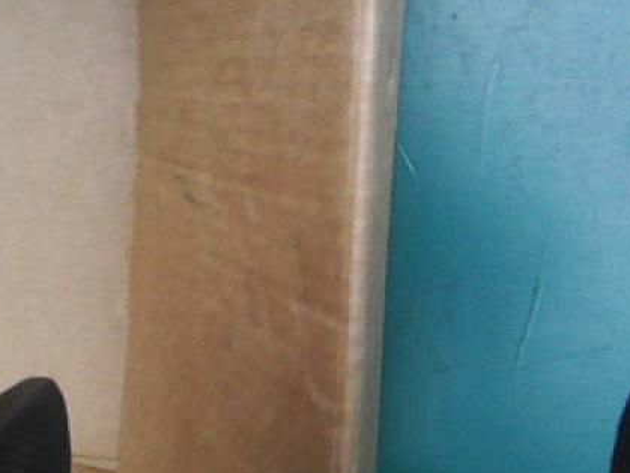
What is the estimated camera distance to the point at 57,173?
0.776 ft

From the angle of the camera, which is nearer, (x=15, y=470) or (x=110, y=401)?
(x=15, y=470)

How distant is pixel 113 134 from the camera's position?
0.760ft

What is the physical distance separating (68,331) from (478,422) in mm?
134

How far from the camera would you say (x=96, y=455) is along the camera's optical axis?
0.808 ft

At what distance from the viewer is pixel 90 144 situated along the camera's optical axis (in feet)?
0.77

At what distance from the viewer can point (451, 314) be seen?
0.737 ft

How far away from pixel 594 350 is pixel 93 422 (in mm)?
159

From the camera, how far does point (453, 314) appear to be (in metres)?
0.23

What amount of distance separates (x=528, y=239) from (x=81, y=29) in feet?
0.49

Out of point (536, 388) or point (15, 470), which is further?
point (536, 388)

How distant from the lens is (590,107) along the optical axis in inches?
8.31

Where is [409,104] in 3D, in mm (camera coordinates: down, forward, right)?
(-39, 219, 28)

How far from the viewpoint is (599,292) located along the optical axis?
0.22 meters

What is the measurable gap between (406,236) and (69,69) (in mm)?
115

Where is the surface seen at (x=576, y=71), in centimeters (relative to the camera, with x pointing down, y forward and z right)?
(-4.7, 21.0, 7.4)

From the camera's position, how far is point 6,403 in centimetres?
10.7

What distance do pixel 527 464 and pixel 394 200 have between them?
0.09 m

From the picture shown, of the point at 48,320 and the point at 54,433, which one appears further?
the point at 48,320

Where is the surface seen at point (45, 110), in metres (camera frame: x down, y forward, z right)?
(-0.039, 0.234, -0.083)

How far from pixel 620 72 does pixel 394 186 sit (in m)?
0.07
